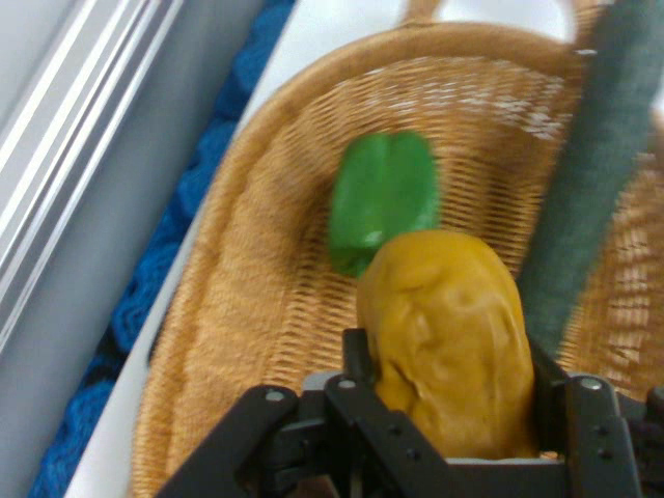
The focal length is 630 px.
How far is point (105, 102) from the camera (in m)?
0.56
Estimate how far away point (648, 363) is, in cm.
34.5
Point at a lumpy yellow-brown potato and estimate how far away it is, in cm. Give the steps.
Position in the image: (448, 332)
Opposite edges: (374, 364), (525, 334)
Span in pixels = sqrt((525 - 374)**2 + (364 - 334)**2) = 154 px
True span ~ 3.8 cm
Distance from the camera = focal length * true span / span in pixels = 630 * 3.8 / 154 = 15.5 cm
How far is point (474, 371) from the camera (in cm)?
15.0
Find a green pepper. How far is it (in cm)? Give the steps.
Position in the image: (383, 198)
Opposite edges: (330, 203), (440, 203)
Span in pixels = 440 - 330 = 110 px
True span ~ 6.0 cm
Distance from the camera = focal length * true span / span in pixels = 630 * 6.0 / 110 = 34.4 cm
